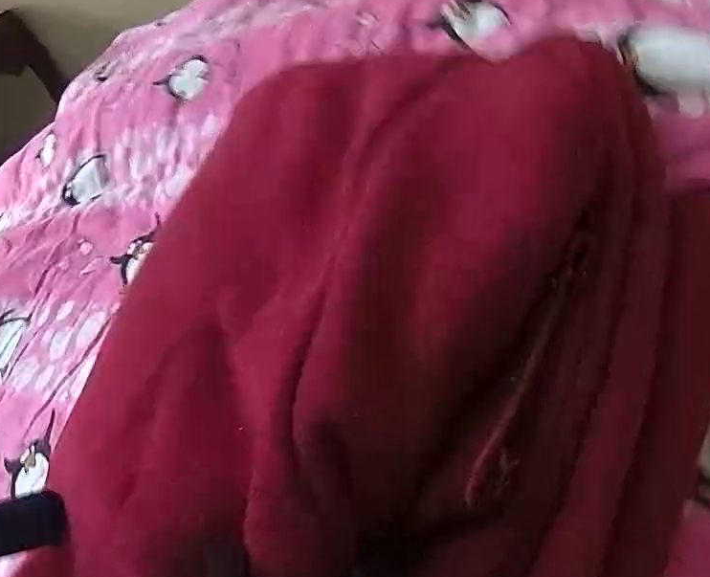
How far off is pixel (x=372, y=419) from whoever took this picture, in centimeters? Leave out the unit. 10.9
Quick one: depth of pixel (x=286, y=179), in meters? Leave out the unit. 0.186
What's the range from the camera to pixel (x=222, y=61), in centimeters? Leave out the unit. 35.9
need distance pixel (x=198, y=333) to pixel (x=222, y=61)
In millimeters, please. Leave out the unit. 256
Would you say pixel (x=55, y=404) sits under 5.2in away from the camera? No.
